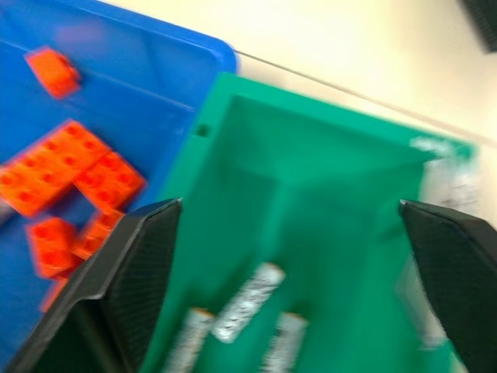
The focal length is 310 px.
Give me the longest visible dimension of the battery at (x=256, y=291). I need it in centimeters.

Roughly 5.3 cm

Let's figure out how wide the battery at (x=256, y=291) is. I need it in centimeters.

Roughly 1.5 cm

